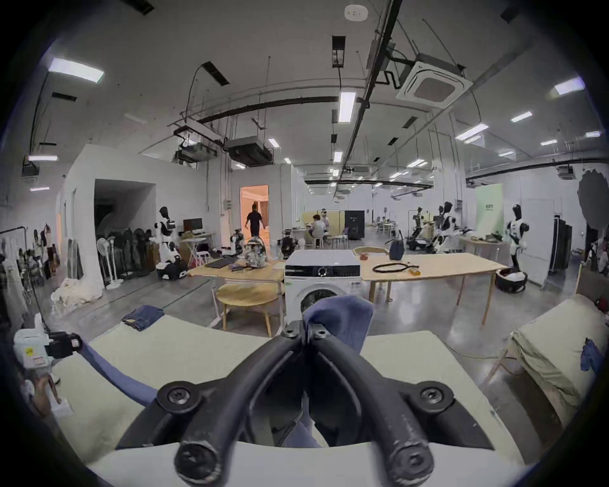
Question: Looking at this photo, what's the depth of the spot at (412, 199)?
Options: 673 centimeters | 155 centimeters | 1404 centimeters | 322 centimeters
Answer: 673 centimeters

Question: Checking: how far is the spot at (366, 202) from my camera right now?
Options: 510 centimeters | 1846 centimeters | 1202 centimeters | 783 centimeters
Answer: 783 centimeters

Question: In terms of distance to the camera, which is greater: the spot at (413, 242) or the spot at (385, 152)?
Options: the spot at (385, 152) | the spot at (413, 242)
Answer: the spot at (385, 152)

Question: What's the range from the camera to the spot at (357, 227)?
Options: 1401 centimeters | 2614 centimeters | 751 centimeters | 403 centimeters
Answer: 751 centimeters

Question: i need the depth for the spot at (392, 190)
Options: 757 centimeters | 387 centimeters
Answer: 757 centimeters

